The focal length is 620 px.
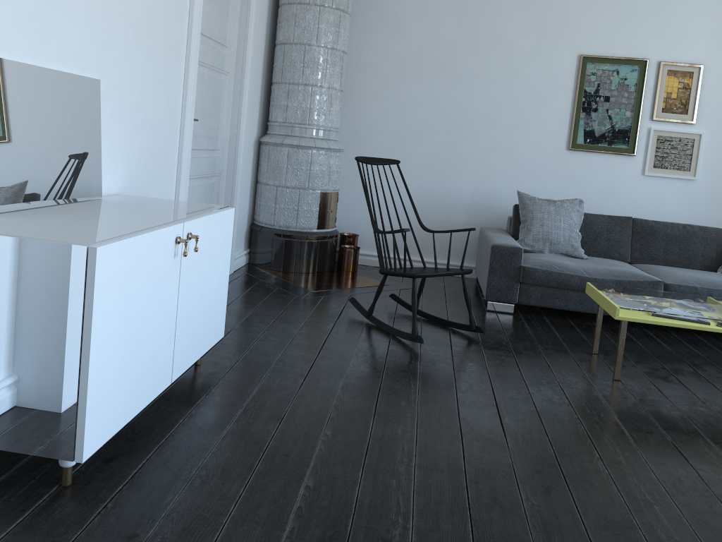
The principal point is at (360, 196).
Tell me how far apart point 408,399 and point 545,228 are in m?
2.45

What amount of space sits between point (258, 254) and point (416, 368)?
2299mm

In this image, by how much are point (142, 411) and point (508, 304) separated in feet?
9.08

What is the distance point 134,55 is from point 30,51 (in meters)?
0.76

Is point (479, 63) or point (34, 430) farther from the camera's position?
point (479, 63)

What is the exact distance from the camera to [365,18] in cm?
547

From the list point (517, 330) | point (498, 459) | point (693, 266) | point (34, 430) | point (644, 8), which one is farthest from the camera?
point (644, 8)

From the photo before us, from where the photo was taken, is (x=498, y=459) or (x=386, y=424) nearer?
(x=498, y=459)

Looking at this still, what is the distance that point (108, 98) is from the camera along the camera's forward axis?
2.73 metres

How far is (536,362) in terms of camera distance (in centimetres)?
338

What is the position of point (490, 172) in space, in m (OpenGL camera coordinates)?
(1.14, 0.21, -5.45)

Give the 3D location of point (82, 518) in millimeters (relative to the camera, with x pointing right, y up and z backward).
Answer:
(-754, -870, -1683)

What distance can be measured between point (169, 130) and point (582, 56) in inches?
141

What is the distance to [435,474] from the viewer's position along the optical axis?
2097mm

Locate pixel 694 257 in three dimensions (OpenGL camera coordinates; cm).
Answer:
(262, -47, -488)

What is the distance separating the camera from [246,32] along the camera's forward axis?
4.52 meters

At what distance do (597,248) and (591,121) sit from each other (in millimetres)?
1120

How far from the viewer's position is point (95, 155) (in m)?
2.61

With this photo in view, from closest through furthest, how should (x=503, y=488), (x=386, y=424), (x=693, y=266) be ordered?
(x=503, y=488)
(x=386, y=424)
(x=693, y=266)

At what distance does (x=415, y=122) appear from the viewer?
549 cm

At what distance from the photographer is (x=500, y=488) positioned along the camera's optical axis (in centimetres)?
205

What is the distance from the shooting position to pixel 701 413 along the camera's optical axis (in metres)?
2.88

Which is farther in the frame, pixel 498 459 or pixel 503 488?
pixel 498 459
